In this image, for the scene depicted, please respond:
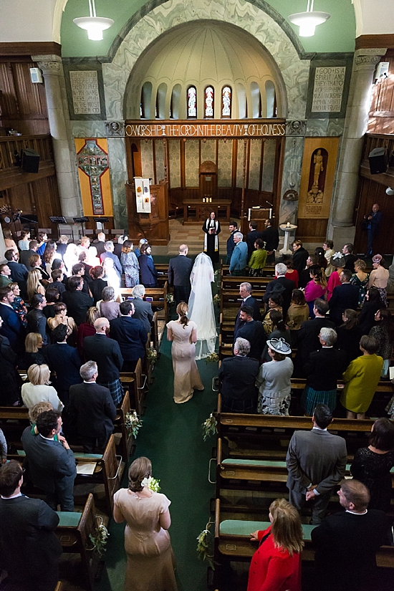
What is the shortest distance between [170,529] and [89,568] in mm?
978

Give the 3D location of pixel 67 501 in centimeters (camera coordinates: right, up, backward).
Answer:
(-120, -191, -367)

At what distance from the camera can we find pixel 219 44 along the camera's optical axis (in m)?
13.9

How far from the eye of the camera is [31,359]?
15.8 feet

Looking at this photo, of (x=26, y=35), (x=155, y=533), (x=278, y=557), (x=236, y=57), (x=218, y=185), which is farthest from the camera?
(x=218, y=185)

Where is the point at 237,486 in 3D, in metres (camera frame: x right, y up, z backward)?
(0.40, -1.86, -3.85)

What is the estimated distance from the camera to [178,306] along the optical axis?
5488mm

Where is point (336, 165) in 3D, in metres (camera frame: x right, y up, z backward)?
(4.26, 3.98, -12.05)

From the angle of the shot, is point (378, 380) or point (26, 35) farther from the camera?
point (26, 35)

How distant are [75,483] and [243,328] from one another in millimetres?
2566

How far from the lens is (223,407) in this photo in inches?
189

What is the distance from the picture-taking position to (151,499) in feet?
9.16

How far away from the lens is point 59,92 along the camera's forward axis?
11.4 metres

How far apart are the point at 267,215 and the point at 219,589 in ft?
35.7

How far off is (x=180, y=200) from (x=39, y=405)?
48.1 ft

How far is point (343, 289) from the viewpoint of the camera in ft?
19.6

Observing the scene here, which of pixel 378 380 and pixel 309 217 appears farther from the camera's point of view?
pixel 309 217

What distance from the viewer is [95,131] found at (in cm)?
1201

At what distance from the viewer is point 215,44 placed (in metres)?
13.9

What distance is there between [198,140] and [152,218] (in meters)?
6.02

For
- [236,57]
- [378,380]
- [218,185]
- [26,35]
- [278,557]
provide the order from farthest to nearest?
[218,185], [236,57], [26,35], [378,380], [278,557]

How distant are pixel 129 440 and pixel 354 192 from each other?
400 inches

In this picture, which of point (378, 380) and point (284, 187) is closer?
point (378, 380)
